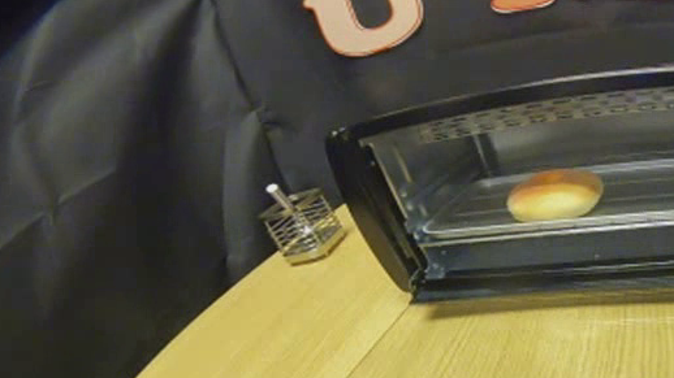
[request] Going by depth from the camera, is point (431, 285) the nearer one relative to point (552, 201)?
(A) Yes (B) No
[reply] B
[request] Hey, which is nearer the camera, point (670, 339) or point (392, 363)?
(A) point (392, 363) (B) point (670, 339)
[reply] B
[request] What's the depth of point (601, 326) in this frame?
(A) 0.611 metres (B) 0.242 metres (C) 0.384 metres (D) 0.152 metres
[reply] B
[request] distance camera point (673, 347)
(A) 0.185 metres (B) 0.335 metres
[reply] A
